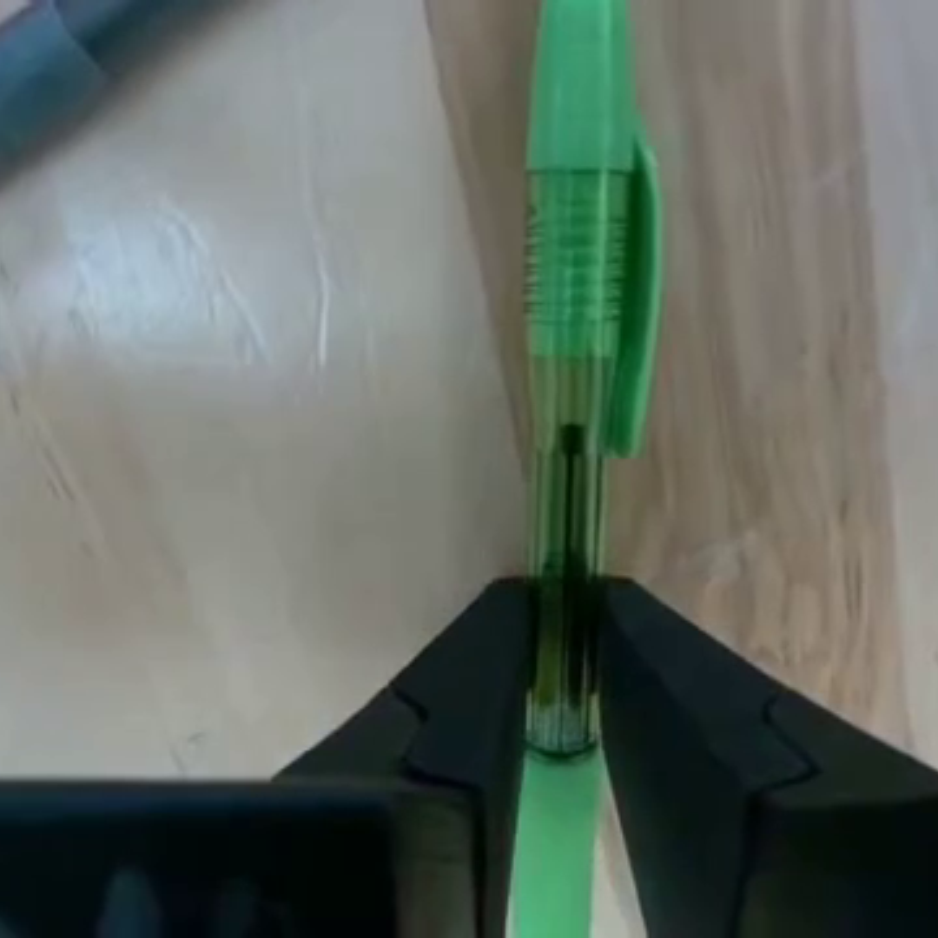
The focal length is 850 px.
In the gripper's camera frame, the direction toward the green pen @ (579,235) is up.
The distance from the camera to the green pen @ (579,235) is 0.081 metres.
